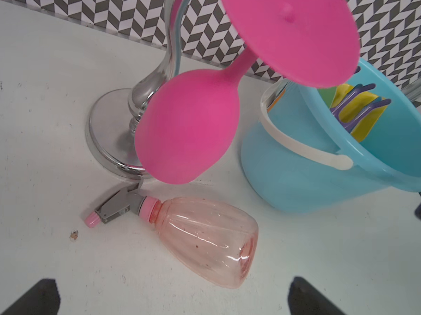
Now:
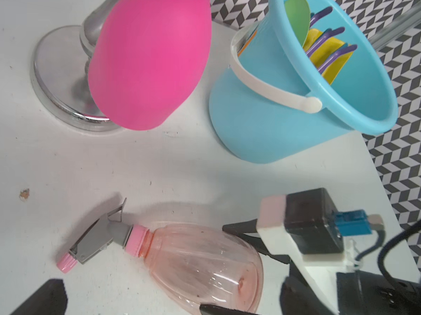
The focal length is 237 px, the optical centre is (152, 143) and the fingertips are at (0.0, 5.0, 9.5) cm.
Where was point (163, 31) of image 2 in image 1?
[197, 111]
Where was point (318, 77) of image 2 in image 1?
[348, 136]
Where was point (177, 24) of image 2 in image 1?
[210, 110]
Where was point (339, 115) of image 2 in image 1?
[372, 173]
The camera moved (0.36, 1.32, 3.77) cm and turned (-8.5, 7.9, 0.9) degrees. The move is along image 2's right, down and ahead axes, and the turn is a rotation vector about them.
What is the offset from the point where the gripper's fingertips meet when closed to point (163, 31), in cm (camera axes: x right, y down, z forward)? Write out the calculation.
Same point in image 1: (197, 111)
Lens distortion: small, but non-square pixels can throw off triangulation
Depth by eye: about 13.6 cm
Right of the camera: about 0.6 cm
Down from the camera: about -6.0 cm
From the fingertips = (right, down, depth) - fingertips = (0.6, -6.0, 13.6) - (0.0, 5.0, 9.5) = (0.6, -11.0, 4.1) cm
Between the fingers? no
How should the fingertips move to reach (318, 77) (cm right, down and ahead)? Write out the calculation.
Same point in image 1: (348, 136)
Lens distortion: small, but non-square pixels can throw off triangulation
Depth by eye: about 23.7 cm
Right of the camera: about 16.5 cm
Down from the camera: about -6.2 cm
From the fingertips = (right, down, depth) - fingertips = (16.5, -6.2, 23.7) - (0.0, 5.0, 9.5) = (16.5, -11.2, 14.2) cm
Between the fingers? no
